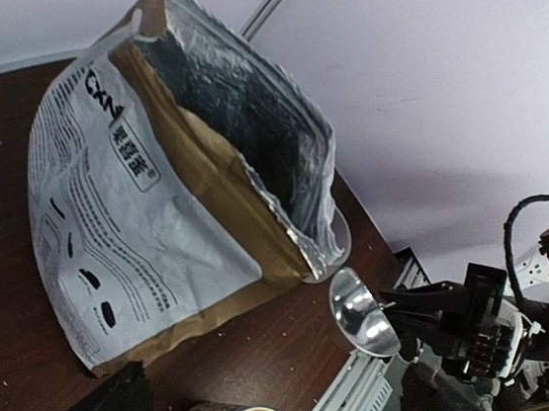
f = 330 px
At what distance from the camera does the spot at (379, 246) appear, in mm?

735 mm

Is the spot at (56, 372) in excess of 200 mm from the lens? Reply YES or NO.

YES

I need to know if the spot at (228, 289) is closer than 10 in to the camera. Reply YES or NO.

YES

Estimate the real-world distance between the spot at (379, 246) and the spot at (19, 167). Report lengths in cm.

70.9 cm

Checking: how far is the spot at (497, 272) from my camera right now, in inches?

8.9 in

